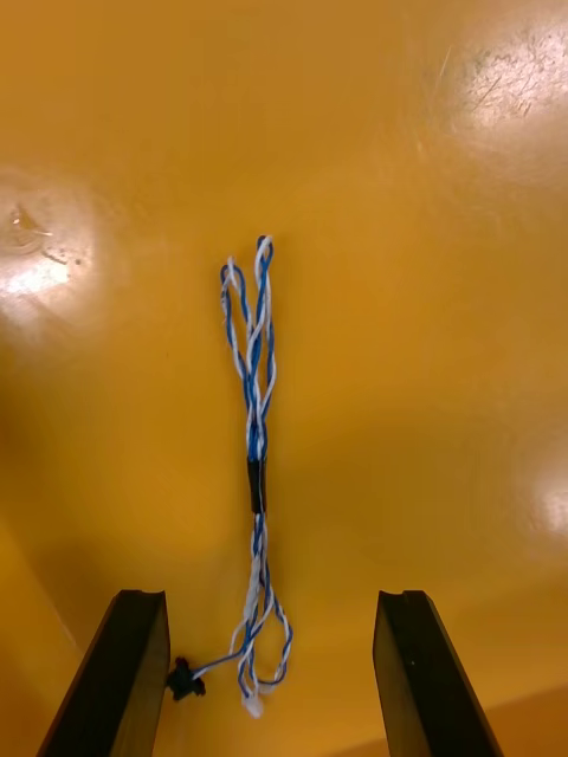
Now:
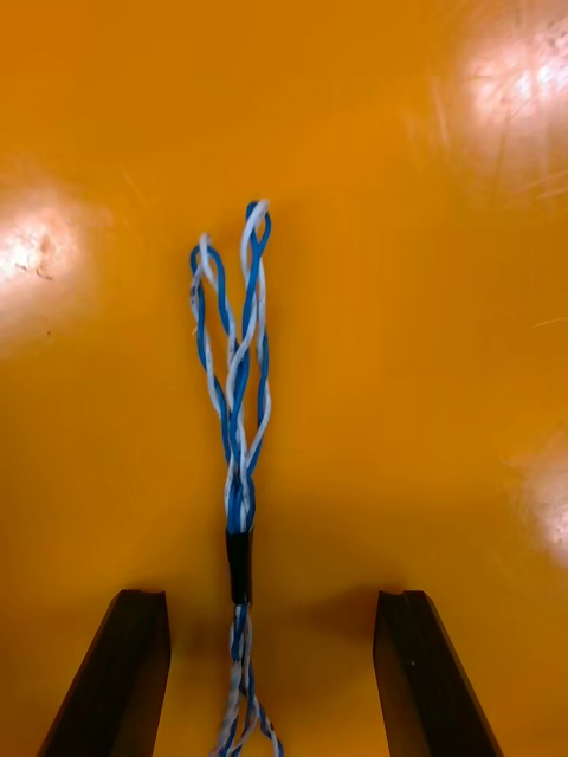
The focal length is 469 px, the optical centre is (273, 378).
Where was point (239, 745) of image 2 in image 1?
[260, 624]
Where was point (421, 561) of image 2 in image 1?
[387, 481]
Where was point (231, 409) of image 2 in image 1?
[249, 373]
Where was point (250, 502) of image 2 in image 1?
[264, 438]
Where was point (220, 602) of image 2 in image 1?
[244, 515]
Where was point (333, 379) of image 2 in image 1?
[319, 351]
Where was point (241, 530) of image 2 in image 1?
[258, 458]
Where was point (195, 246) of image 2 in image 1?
[224, 265]
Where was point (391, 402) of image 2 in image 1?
[360, 366]
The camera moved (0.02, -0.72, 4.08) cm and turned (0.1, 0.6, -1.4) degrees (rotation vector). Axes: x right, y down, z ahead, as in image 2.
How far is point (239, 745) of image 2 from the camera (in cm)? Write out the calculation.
In image 1: (260, 624)
Lens distortion: too large to triangulate
Depth ≈ 11.0 cm
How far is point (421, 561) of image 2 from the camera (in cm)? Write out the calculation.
In image 1: (387, 481)
Lens distortion: small
Without the rotation = (387, 481) rotated by (-0.1, -0.6, 1.4) degrees = (379, 484)
Disparity in y = 484 - 561 = -77 px
Pixels from centre = 484 - 378 = 106 px
Depth = (focal length * move down - pixels from centre * move ahead) / disparity = (469 * (-0.72) - 106 * 4.08) / (-77) = (-337.68 - 432.48) / (-77) = -770.16 / (-77) = 10.0 cm
